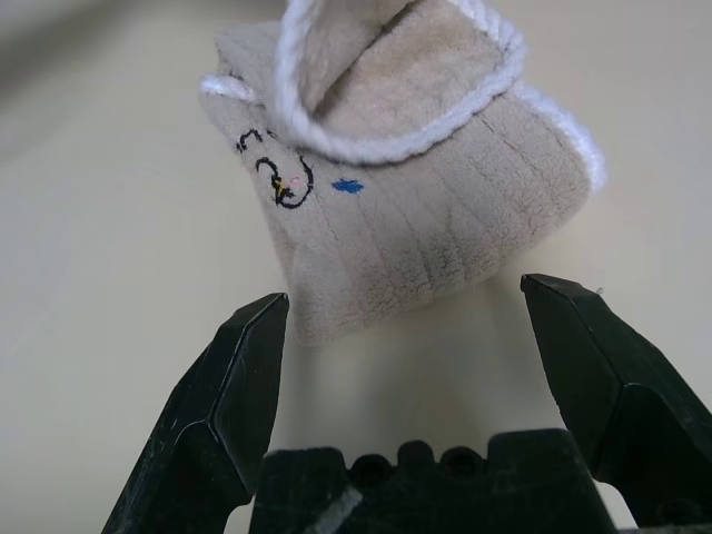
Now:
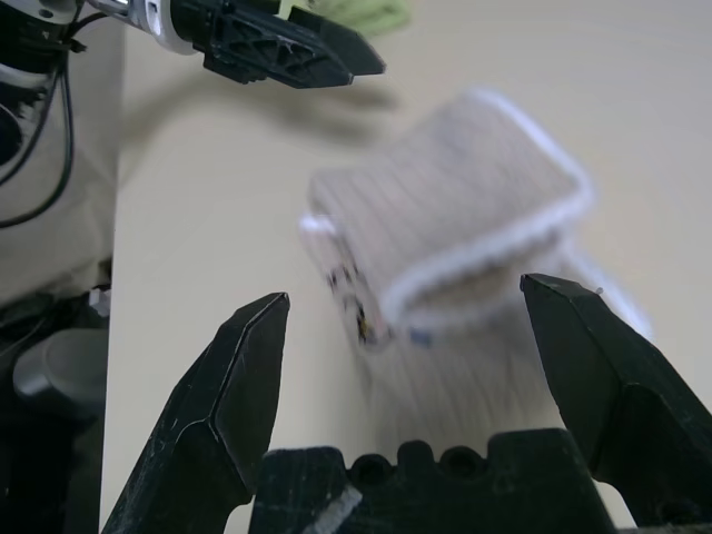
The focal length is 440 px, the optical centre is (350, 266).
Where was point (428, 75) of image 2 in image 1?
out of view
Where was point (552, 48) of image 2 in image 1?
out of view
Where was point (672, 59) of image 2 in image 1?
out of view
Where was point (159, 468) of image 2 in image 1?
on the gripper
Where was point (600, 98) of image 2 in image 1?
out of view
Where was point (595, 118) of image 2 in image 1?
out of view
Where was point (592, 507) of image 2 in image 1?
on the gripper
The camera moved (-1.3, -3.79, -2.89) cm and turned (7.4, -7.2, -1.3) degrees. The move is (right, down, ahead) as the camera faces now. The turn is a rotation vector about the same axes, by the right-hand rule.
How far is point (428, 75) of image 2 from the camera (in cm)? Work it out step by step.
In image 1: out of view, so can't triangulate
Depth by eye ≈ 36.0 cm
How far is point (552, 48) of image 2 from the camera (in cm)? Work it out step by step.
In image 1: out of view, so can't triangulate
Depth by eye ≈ 36.8 cm
